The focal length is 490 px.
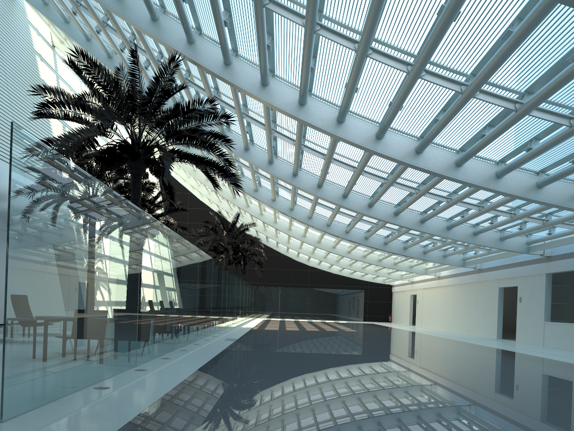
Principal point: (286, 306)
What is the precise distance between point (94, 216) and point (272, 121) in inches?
364

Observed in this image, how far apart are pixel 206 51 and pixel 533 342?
14943mm

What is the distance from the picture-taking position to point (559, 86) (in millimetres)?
7078

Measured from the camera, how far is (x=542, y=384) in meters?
8.27

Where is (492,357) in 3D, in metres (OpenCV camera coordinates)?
(5.46, 1.34, 12.99)

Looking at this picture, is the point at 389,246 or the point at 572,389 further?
the point at 389,246

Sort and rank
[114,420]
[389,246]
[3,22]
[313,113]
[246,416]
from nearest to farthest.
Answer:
1. [114,420]
2. [246,416]
3. [313,113]
4. [3,22]
5. [389,246]

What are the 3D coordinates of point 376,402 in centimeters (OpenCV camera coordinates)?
(112, 120, 613)

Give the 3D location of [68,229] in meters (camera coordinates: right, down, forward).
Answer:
(-2.44, -0.86, 5.47)

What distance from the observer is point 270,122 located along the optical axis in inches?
524

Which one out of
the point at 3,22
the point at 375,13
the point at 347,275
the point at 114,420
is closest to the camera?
the point at 114,420

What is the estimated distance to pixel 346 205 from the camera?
56.3 feet

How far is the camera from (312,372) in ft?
28.2

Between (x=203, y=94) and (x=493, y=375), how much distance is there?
10972 millimetres

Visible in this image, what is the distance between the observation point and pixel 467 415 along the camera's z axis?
5525 mm

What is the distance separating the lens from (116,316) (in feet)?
23.5

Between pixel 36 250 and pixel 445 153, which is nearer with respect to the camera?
pixel 36 250

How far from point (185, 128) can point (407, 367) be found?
7.54 m

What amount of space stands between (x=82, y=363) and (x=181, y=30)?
28.1ft

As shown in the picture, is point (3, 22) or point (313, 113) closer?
point (313, 113)

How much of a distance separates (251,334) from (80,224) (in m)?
13.6

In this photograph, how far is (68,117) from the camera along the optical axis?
11.2 metres

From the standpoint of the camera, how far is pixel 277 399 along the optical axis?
6075mm
